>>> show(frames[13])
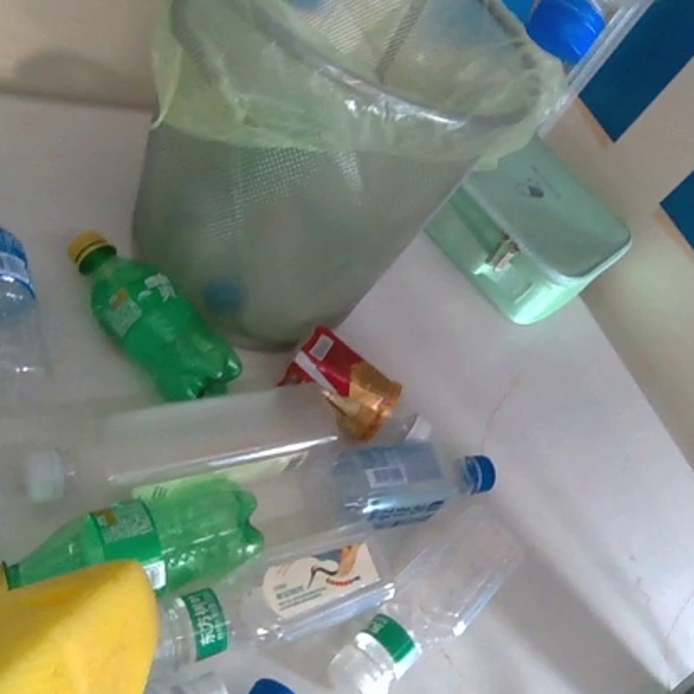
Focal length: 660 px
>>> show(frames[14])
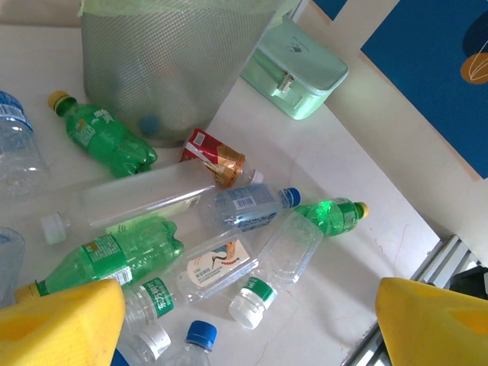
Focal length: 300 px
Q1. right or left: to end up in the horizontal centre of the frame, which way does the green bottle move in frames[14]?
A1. Right.

